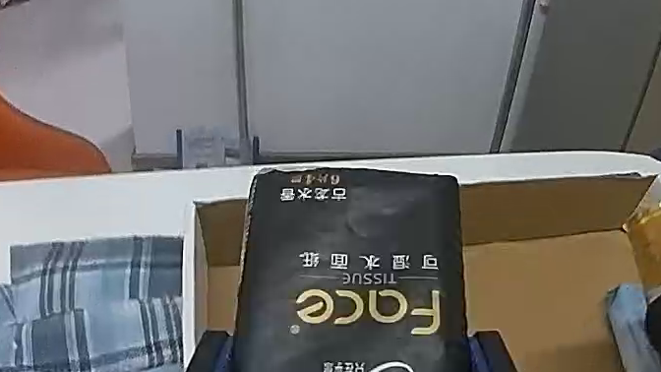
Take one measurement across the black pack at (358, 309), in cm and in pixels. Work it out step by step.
Real span ≈ 4.6 cm
Edges: (238, 304), (466, 314)
Span in the image = √((466 - 238)² + (314 - 304)²) = 228 px
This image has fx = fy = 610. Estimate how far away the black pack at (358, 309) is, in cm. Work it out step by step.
Distance from the camera = focal length · real span / span in the image = 610 · 4.6 / 228 = 12.3 cm
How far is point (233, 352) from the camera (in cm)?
11.3
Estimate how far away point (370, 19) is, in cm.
130.2
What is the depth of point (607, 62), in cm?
106.0
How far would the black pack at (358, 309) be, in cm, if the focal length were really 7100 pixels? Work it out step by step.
Distance from the camera = focal length · real span / span in the image = 7100 · 4.6 / 228 = 143.2 cm
